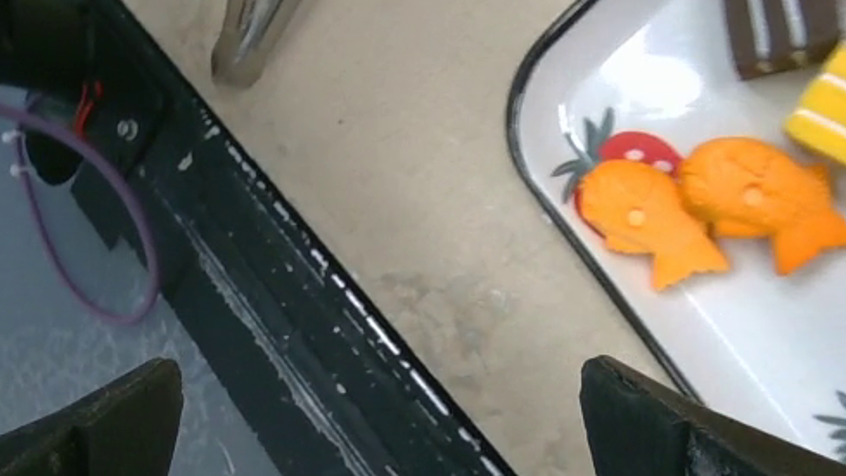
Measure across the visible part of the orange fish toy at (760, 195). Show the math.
Real size ≈ 6.1 cm
Opposite edges: (693, 153), (844, 247)
Size in the image = √((844 - 693)² + (247 - 153)²) = 178 px
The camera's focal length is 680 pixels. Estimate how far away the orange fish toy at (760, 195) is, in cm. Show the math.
Distance = focal length × real size / size in the image = 680 × 6.1 / 178 = 23.3 cm
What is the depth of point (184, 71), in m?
0.432
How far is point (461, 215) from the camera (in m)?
0.330
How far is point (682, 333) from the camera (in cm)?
27.7
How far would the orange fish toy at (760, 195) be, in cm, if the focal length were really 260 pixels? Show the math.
Distance = focal length × real size / size in the image = 260 × 6.1 / 178 = 8.9 cm
